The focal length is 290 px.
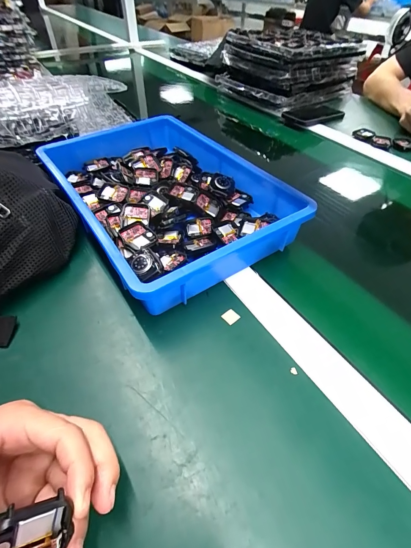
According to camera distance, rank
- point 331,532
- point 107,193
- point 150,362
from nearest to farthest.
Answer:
point 331,532, point 150,362, point 107,193

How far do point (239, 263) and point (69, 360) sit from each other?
0.21 m

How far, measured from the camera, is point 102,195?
0.43 m

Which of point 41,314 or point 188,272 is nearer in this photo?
point 188,272

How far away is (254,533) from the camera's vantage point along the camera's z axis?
0.649ft

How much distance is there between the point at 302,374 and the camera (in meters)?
0.28

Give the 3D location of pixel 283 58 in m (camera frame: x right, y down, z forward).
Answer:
(0.187, -0.515, 0.690)

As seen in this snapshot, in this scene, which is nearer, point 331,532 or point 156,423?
point 331,532

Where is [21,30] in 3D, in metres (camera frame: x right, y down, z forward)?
(-0.490, -0.650, 0.772)

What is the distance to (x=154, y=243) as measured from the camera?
1.188 ft

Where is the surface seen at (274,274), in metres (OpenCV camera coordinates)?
(0.088, 0.001, 0.372)

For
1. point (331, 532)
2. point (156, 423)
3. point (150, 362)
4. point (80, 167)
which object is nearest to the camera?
point (331, 532)

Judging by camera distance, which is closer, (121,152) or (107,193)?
(107,193)

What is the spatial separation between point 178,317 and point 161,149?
37.5 cm

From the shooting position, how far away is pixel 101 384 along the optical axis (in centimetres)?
27.1

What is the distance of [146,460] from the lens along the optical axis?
0.759 ft

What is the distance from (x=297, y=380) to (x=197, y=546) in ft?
0.48

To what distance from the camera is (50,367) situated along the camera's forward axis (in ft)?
0.93

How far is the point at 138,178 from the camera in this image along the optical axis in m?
0.45

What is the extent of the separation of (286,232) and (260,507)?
0.868 feet

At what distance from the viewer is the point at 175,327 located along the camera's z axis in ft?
1.03

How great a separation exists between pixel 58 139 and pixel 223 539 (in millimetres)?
558
